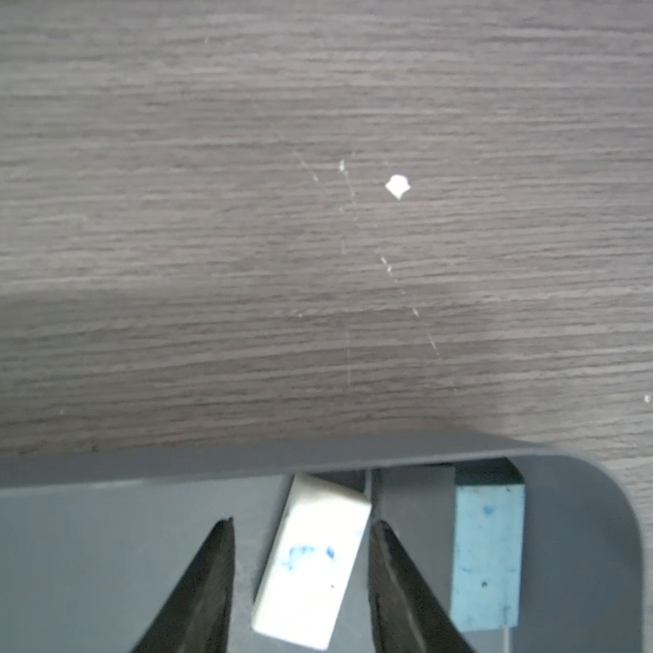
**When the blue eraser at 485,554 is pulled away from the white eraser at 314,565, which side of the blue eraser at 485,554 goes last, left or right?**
left

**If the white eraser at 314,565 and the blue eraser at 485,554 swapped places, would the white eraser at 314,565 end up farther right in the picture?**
yes

